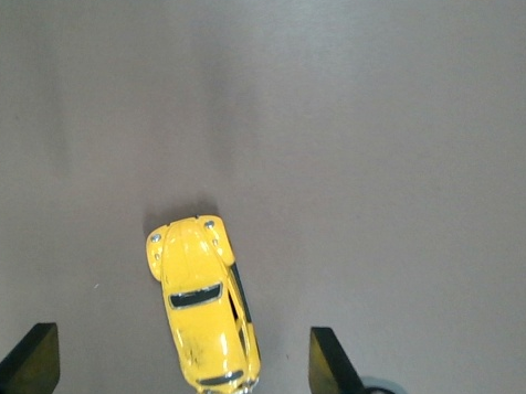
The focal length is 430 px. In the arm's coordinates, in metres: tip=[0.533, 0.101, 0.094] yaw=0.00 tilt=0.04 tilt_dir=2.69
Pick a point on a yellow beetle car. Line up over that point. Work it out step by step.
Yellow beetle car: pixel (189, 252)
Where the gripper would land: (198, 280)
Gap right in the picture ~ -0.005 m
Gap up in the picture ~ 0.015 m
Picture right, in the arm's axes = (cos(yaw), sin(yaw)) = (cos(0.00), sin(0.00)) = (1.000, 0.000)
Picture up, in the arm's axes = (-sin(yaw), cos(yaw)) = (0.000, 1.000)
Move = gap right * picture right + gap up * picture up = -0.005 * (1.000, 0.000) + 0.015 * (0.000, 1.000) = (-0.005, 0.015) m
New position = tip + move = (0.533, 0.101) + (-0.005, 0.015) = (0.528, 0.116) m
Distance to move = sqrt((-0.005)**2 + 0.015**2) = 0.016 m
Lined up to begin with (within 0.02 m)? 0.016 < 0.02, so yes
